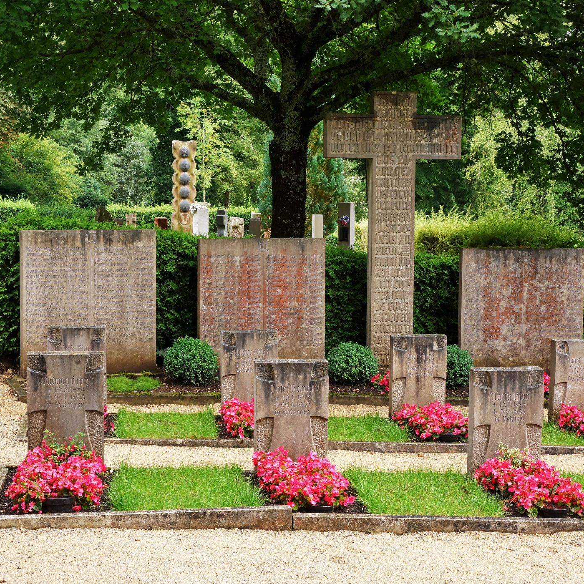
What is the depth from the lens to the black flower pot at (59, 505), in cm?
634.0
